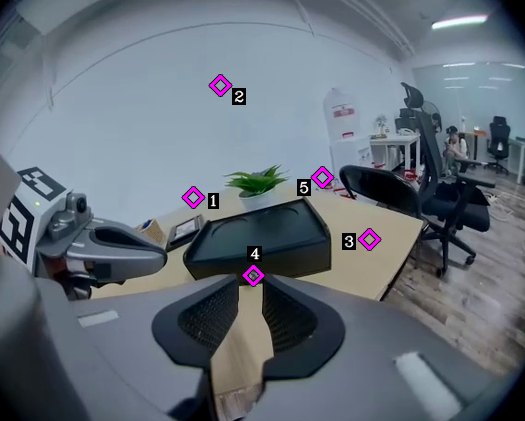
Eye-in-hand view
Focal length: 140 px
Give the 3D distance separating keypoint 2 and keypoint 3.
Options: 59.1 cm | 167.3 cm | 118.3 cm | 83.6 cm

118.3 cm

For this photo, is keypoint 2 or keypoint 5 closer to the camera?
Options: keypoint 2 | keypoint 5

keypoint 2

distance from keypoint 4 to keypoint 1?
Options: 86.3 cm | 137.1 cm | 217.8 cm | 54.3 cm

86.3 cm

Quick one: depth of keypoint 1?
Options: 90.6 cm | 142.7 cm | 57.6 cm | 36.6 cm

90.6 cm

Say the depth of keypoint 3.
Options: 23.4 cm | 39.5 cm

23.4 cm

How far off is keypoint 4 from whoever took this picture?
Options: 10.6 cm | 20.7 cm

20.7 cm

